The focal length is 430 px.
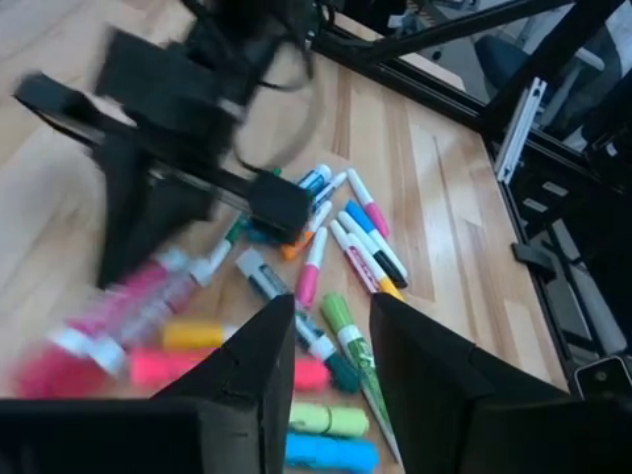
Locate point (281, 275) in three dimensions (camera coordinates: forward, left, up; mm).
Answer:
(326, 27, -30)

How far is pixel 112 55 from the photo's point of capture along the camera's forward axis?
7.29 inches

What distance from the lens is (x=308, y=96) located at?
516mm

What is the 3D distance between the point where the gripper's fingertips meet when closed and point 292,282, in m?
0.218

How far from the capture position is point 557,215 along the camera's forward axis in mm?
781

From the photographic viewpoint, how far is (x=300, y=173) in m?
0.417

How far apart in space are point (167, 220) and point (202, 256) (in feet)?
0.210

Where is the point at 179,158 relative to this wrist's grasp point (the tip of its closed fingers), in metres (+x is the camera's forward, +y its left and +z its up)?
(0.131, 0.083, 0.065)

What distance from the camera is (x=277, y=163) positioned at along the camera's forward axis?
1.342ft

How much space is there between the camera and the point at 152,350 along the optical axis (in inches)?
9.66

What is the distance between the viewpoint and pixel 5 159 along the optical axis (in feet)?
0.918

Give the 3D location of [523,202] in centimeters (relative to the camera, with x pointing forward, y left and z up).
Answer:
(76.3, -36.3, 6.1)

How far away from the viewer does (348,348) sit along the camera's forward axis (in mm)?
300

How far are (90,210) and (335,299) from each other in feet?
0.604

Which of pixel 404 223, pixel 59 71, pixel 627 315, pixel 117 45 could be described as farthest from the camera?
pixel 627 315

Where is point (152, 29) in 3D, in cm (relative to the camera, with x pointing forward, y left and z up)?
(45.7, 17.9, 22.7)

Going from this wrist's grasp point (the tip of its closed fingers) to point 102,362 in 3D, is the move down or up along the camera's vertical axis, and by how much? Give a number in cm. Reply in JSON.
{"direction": "down", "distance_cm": 4.8}

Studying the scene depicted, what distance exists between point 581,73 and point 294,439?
2503 mm

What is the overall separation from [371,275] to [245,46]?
7.97 inches

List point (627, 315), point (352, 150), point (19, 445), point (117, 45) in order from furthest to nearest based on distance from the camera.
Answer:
point (627, 315), point (352, 150), point (117, 45), point (19, 445)

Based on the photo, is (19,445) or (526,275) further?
(526,275)

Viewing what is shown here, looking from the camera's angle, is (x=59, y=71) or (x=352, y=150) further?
(x=352, y=150)

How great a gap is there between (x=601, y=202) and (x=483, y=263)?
17.59 inches

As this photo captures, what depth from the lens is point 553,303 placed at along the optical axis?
475mm

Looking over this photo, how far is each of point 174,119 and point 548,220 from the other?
0.770 m

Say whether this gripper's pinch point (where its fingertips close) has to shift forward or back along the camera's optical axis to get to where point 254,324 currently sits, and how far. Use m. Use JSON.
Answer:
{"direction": "back", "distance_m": 0.025}

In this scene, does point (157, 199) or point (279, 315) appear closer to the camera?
point (279, 315)
